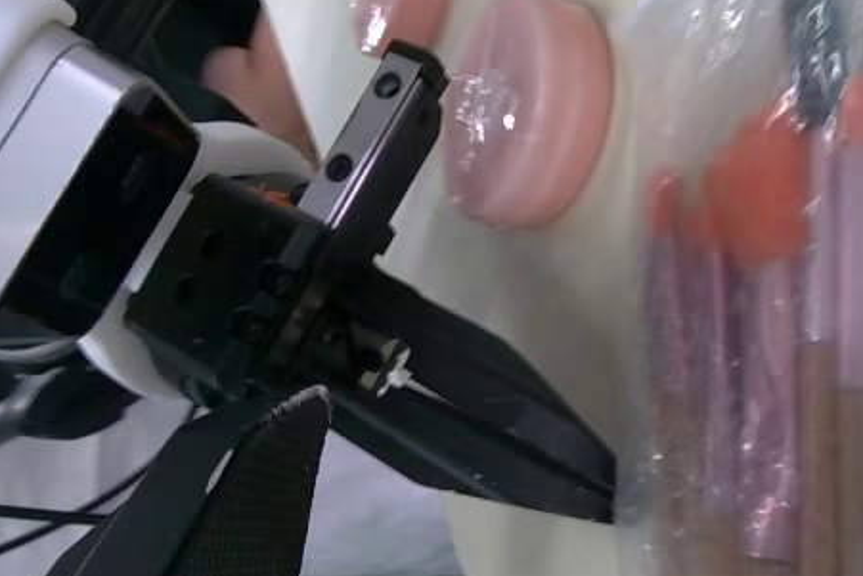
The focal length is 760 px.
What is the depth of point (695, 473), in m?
0.115
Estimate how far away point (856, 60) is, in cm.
9.4
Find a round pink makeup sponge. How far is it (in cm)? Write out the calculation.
Position in the image: (529, 106)
Edges: (485, 223), (570, 1)
Apparent size = √((570 − 485)² + (223 − 1)²) = 238 px
Real size ≈ 5.1 cm
Distance from the camera = focal length × real size / apparent size = 760 × 5.1 / 238 = 16.3 cm
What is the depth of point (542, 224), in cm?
17.1
